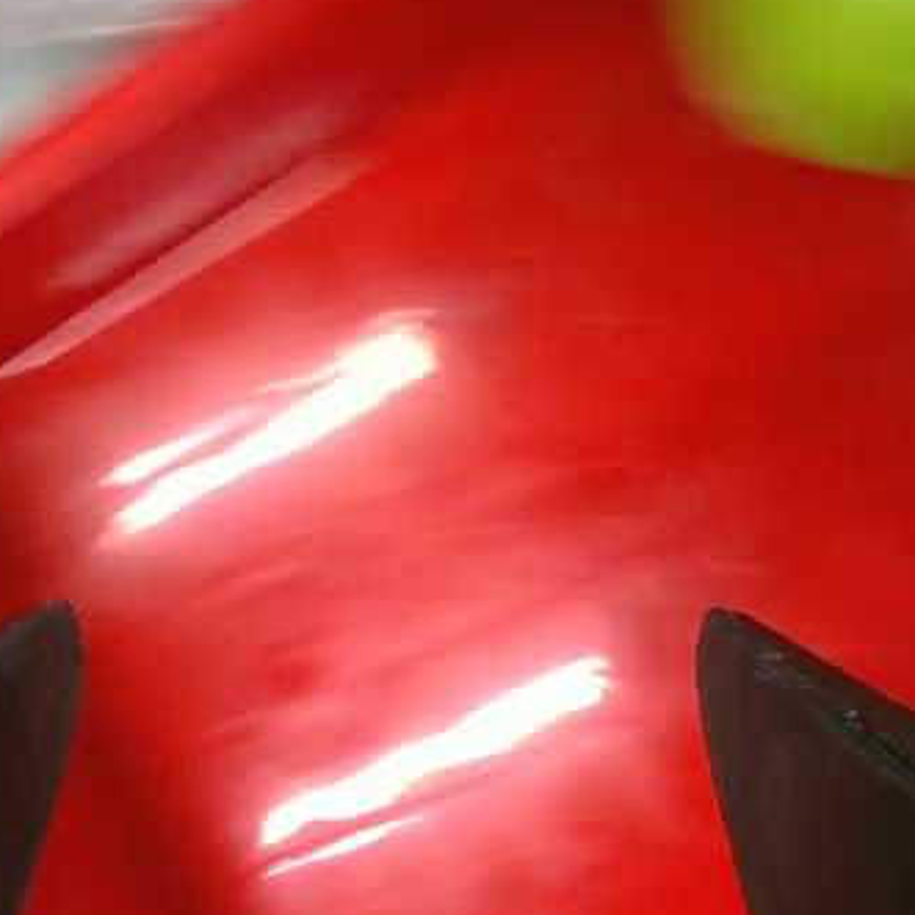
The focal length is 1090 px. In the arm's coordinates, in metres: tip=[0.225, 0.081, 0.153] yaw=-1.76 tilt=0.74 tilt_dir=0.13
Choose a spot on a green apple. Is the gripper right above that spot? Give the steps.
Green apple: at (888, 12)
Where the gripper would land: (556, 483)
Offset right in the picture ≈ 0.066 m
Offset up in the picture ≈ 0.095 m
Picture right, in the arm's axes = (cos(yaw), sin(yaw)) = (cos(-1.76), sin(-1.76)) = (-0.188, -0.982)
Picture up, in the arm's axes = (-sin(yaw), cos(yaw)) = (0.982, -0.188)
Move = offset right × picture right + offset up × picture up = 0.066 × (-0.188, -0.982) + 0.095 × (0.982, -0.188) = (0.081, -0.083) m
New position = tip + move = (0.225, 0.081) + (0.081, -0.083) = (0.306, -0.002) m
Length of the move = √(0.081² + (-0.083)²) = 0.116 m
Lined up (within 0.02 m)? 0.116 ≥ 0.02, so no
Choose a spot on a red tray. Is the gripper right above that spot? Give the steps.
Red tray: at (380, 357)
Where the gripper would land: (556, 483)
Offset right in the picture ≈ -0.047 m
Offset up in the picture ≈ 0.032 m
Picture right, in the arm's axes = (cos(yaw), sin(yaw)) = (cos(-1.76), sin(-1.76)) = (-0.188, -0.982)
Picture up, in the arm's axes = (-sin(yaw), cos(yaw)) = (0.982, -0.188)
Move = offset right × picture right + offset up × picture up = -0.047 × (-0.188, -0.982) + 0.032 × (0.982, -0.188) = (0.040, 0.040) m
New position = tip + move = (0.225, 0.081) + (0.040, 0.040) = (0.265, 0.121) m
Length of the move = √(0.040² + 0.040²) = 0.057 m
Lined up (within 0.02 m)? 0.057 ≥ 0.02, so no
